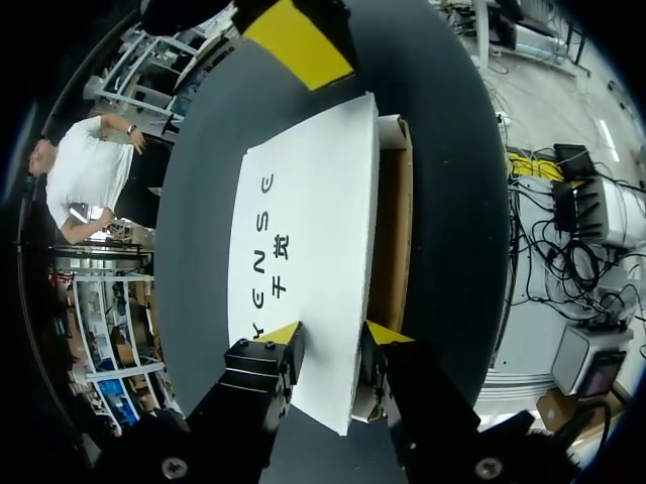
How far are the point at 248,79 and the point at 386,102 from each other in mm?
305

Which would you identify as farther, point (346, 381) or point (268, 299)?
point (268, 299)

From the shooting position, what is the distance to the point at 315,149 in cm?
12.0

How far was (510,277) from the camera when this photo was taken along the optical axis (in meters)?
0.61

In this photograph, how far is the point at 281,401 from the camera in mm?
66

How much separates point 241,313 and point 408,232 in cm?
14.3

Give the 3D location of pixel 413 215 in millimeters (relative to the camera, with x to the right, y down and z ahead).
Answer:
(59, -25, 147)

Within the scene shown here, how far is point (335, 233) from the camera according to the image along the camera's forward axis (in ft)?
0.36

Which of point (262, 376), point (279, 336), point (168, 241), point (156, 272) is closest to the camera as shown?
point (262, 376)

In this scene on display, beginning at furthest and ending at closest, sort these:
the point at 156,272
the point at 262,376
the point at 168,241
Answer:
the point at 156,272
the point at 168,241
the point at 262,376

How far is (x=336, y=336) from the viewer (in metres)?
0.11

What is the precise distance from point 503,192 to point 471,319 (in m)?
0.10

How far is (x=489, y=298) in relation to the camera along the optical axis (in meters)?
0.12

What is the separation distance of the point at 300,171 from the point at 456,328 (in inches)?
5.96

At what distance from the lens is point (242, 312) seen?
15.8 cm

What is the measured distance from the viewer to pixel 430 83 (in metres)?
0.14

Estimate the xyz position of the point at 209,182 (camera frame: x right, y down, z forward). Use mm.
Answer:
(-202, -111, 295)

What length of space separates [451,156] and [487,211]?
0.160ft

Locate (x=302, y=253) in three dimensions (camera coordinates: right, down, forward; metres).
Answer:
(-0.017, 0.002, 0.122)

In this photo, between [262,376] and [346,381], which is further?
[346,381]

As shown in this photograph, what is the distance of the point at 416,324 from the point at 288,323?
0.09 meters

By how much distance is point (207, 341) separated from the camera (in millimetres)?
283

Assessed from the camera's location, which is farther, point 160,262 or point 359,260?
point 160,262
